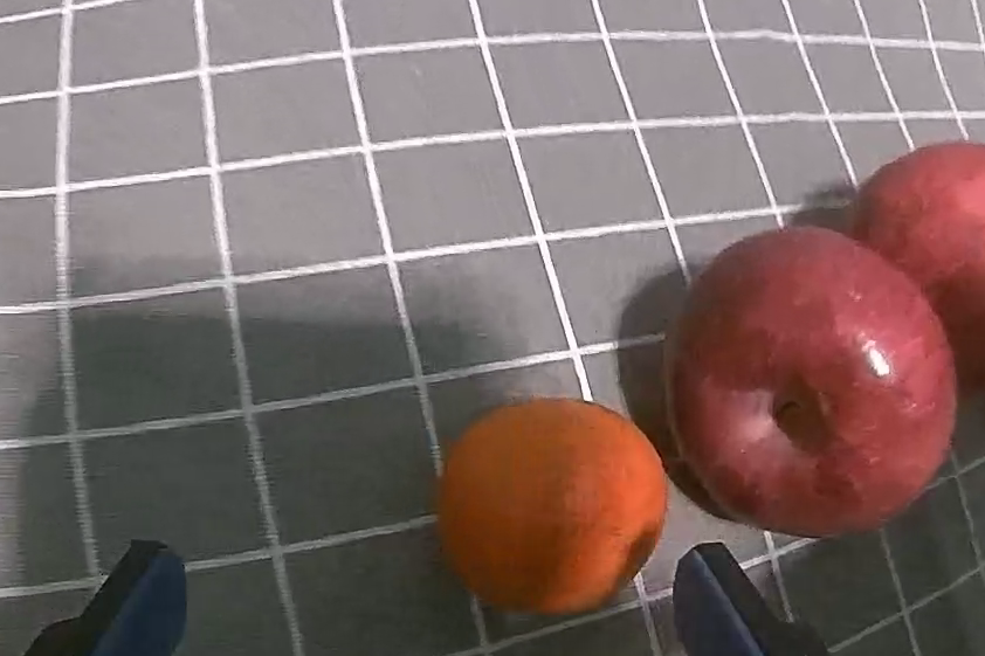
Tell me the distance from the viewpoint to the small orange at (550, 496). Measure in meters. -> Approximately 0.125 meters
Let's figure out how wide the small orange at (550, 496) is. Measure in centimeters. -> Approximately 4.4 centimeters
